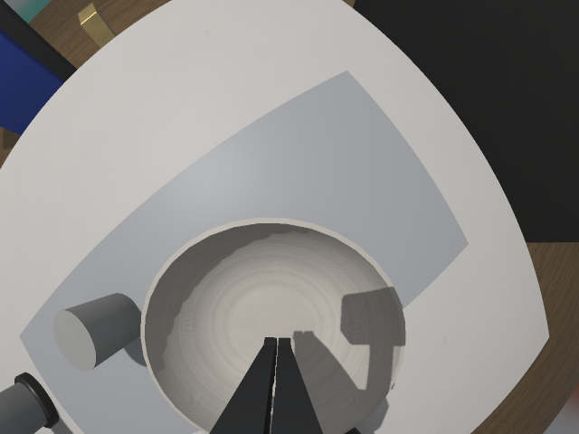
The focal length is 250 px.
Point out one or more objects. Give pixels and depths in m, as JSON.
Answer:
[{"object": "cylinder", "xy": [96, 330], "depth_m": 0.116}, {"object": "bowl", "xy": [277, 297], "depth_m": 0.178}]

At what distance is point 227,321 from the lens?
6.86 inches

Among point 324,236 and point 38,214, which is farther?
point 38,214

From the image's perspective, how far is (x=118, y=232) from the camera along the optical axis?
7.07 inches

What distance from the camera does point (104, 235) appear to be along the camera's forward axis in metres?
0.179

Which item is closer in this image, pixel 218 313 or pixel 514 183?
pixel 218 313

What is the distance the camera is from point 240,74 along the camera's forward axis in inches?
7.71

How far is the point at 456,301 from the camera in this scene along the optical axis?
0.188m

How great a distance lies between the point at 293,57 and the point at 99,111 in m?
0.206

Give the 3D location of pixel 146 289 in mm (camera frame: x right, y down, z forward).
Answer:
(-120, 61, 177)

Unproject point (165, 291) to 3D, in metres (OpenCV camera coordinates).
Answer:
(-0.077, 0.046, 0.136)

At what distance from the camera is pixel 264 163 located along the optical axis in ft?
0.622

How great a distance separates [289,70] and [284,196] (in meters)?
0.119

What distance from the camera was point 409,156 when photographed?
19.6 cm

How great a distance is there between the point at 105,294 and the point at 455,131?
0.373 m

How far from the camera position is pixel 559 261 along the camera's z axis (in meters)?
1.212

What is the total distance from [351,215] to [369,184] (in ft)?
0.098
